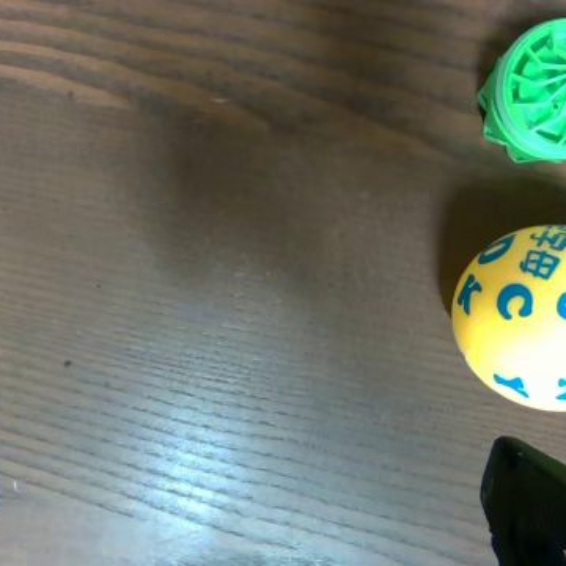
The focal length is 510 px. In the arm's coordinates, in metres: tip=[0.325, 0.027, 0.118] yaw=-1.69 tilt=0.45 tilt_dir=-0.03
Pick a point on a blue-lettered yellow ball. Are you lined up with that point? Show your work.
Blue-lettered yellow ball: pixel (558, 301)
Going straight down, the gripper lands at: (243, 358)
Error right in the image ≈ 0.099 m
Error up in the image ≈ 0.029 m
Image right, in the arm's axes = (cos(yaw), sin(yaw)) = (cos(-1.69), sin(-1.69)) = (-0.119, -0.993)
Image up, in the arm's axes = (-sin(yaw), cos(yaw)) = (0.993, -0.119)
Move = error right · image right + error up · image up = 0.099 · (-0.119, -0.993) + 0.029 · (0.993, -0.119) = (0.017, -0.102) m
New position = tip + move = (0.325, 0.027) + (0.017, -0.102) = (0.342, -0.075) m
Distance to move = √(0.017² + (-0.102)²) = 0.103 m
Lined up (within 0.02 m)? 0.103 ≥ 0.02, so no
